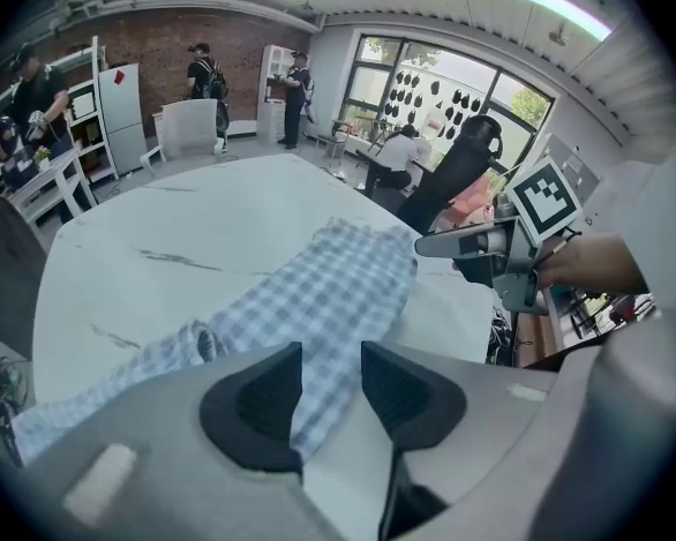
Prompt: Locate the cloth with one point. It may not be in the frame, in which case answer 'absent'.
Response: (325, 292)

